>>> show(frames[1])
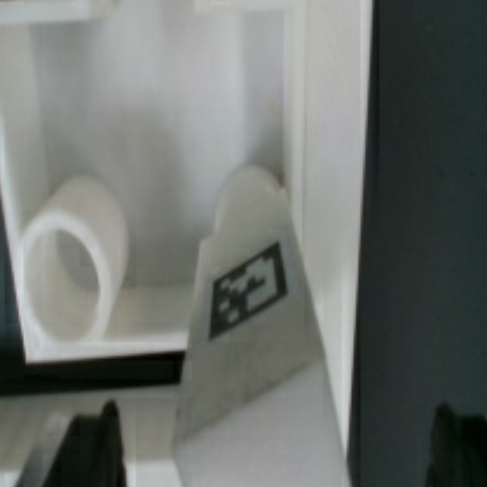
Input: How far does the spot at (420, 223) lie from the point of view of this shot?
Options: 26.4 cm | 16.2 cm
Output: 16.2 cm
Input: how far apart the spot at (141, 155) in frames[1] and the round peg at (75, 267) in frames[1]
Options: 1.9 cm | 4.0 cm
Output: 4.0 cm
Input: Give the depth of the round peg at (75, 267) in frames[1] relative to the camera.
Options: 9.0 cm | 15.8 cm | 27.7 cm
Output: 15.8 cm
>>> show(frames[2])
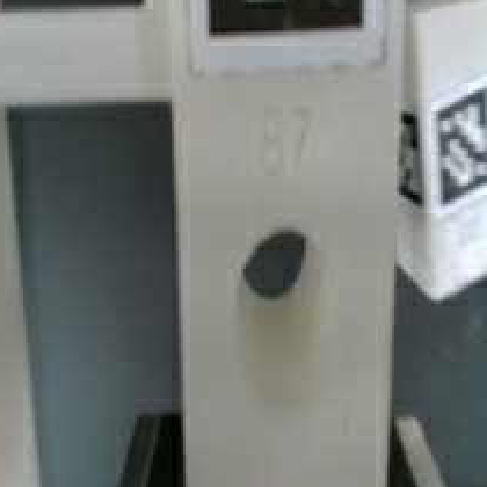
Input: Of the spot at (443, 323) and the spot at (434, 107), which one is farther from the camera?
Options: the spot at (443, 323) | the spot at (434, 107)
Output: the spot at (443, 323)
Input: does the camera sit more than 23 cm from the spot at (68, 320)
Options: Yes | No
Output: No
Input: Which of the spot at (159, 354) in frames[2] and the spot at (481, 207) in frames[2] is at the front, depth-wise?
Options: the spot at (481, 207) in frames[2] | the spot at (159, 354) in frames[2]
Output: the spot at (481, 207) in frames[2]
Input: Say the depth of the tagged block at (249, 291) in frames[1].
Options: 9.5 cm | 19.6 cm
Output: 9.5 cm
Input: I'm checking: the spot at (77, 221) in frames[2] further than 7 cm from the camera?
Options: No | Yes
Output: Yes
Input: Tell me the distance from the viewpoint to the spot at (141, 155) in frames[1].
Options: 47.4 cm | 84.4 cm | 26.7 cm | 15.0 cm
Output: 15.0 cm
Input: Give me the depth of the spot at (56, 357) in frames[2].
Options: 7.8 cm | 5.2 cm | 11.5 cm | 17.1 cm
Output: 17.1 cm
